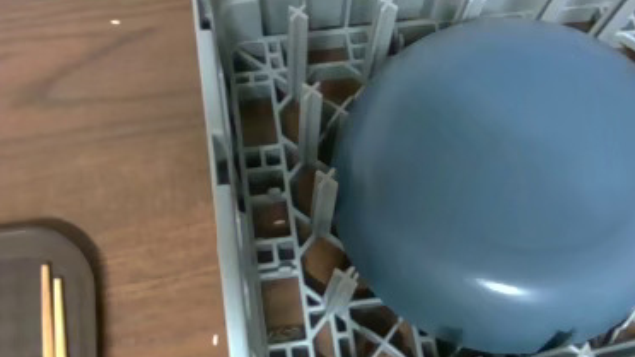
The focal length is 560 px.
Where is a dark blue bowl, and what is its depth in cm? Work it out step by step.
Position in the image: (512, 156)
Opposite edges: (513, 21), (513, 352)
Apparent size = 352 − 21 = 331 px
Real size ≈ 18.1 cm
Depth = focal length × real size ÷ apparent size = 560 × 18.1 ÷ 331 = 30.6 cm
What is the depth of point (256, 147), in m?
0.378
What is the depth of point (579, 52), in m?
0.296
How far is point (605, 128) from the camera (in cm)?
28.2
